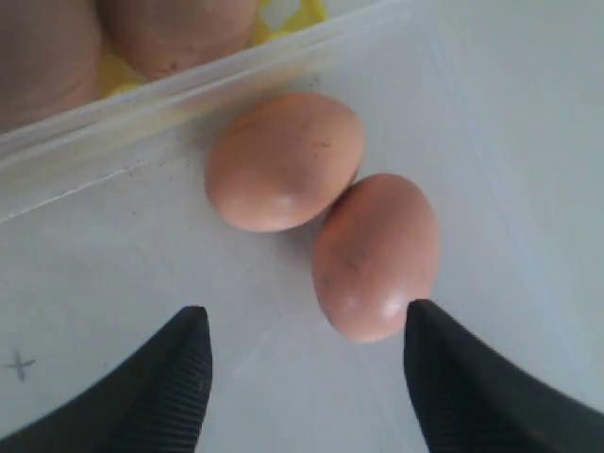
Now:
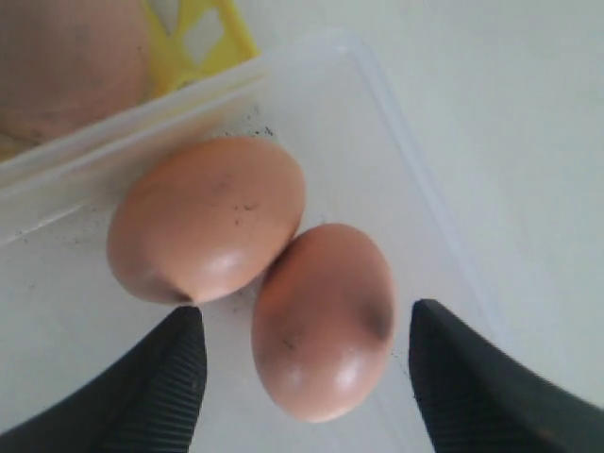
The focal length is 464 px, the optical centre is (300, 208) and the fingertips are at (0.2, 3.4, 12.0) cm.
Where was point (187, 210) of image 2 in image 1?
[276, 144]
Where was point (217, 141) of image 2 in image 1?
[292, 95]
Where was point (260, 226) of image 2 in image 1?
[333, 162]
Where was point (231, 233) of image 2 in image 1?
[311, 165]
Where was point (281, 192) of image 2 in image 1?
[349, 138]
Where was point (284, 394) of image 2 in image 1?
[340, 314]
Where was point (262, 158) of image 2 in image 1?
[333, 109]
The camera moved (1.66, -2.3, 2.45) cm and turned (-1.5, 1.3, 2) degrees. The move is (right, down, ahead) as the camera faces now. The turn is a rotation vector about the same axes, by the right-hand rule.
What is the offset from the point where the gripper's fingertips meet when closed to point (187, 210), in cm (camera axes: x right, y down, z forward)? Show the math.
Match in image 1: (276, 144)
Lens distortion: small
Without the rotation = (276, 144) rotated by (1.5, -1.3, -2) degrees = (263, 133)
Parallax in y = 133 - 210 = -77 px
Pixels from centre = 133 - 208 = -75 px
Depth = (focal length * move down - pixels from centre * move ahead) / parallax = (464 * (-2.3) - (-75) * 2.45) / (-77) = (-1067.2 - (-183.75)) / (-77) = -883.45 / (-77) = 11.5 cm
Right of the camera = (x - centre x) * depth / focal length = (187 - 300) * 11.5 / 464 = -2.8 cm
Down from the camera = (y - centre y) * depth / focal length = (210 - 208) * 11.5 / 464 = 0.0 cm
Offset = (right, down, depth) - fingertips = (-2.8, 0.0, 11.5) - (0.2, 3.4, 12.0) = (-3.0, -3.4, -0.5) cm
If I closed now, would that point be between the fingertips? no
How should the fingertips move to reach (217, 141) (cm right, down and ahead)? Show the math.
Match in image 1: (292, 95)
Lens distortion: small
Without the rotation = (292, 95) rotated by (1.5, -1.3, -2) degrees = (277, 82)
Parallax in x = 277 - 217 = 60 px
Pixels from centre = 277 - 300 = -23 px
Depth = (focal length * move right - pixels from centre * move ahead) / parallax = (464 * 1.66 - (-23) * 2.45) / 60 = (770.24 - (-56.35)) / 60 = 826.59 / 60 = 13.8 cm
Right of the camera = (x - centre x) * depth / focal length = (217 - 300) * 13.8 / 464 = -2.5 cm
Down from the camera = (y - centre y) * depth / focal length = (141 - 208) * 13.8 / 464 = -2.0 cm
Offset = (right, down, depth) - fingertips = (-2.5, -2.0, 13.8) - (0.2, 3.4, 12.0) = (-2.7, -5.4, 1.8) cm
If I closed now, would that point be between the fingertips? no
